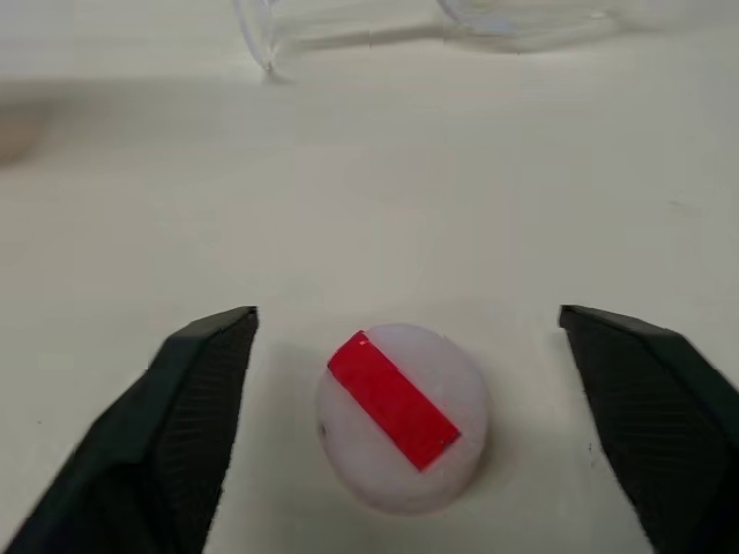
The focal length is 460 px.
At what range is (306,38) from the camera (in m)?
0.232

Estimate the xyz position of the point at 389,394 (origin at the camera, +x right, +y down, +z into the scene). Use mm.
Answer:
(5, 24, 93)

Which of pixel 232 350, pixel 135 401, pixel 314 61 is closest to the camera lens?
pixel 135 401

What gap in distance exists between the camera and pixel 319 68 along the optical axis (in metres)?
0.215

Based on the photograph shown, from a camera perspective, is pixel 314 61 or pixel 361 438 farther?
pixel 314 61

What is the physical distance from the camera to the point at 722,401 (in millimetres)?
62

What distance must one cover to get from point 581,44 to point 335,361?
0.653ft

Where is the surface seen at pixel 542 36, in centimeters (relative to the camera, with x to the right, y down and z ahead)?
(8.3, -11.2, 21.0)

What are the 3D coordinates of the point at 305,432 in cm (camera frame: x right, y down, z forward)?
(-1.3, 3.4, 9.9)

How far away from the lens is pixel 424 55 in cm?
21.2

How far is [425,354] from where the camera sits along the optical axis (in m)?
0.093

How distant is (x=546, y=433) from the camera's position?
95 mm

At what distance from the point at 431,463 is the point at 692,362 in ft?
0.155

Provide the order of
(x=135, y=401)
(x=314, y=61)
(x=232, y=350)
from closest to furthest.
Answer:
(x=135, y=401) < (x=232, y=350) < (x=314, y=61)

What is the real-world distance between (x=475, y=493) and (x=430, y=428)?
0.054 ft

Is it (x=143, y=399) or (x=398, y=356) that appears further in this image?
(x=398, y=356)

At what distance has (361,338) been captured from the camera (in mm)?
91

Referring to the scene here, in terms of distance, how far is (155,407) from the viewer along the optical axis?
2.39 inches

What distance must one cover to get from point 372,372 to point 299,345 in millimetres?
27

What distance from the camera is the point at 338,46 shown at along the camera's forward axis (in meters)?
0.225

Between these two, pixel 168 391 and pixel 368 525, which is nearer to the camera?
pixel 168 391

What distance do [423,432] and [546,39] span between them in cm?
19.9

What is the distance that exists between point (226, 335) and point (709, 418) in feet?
0.245
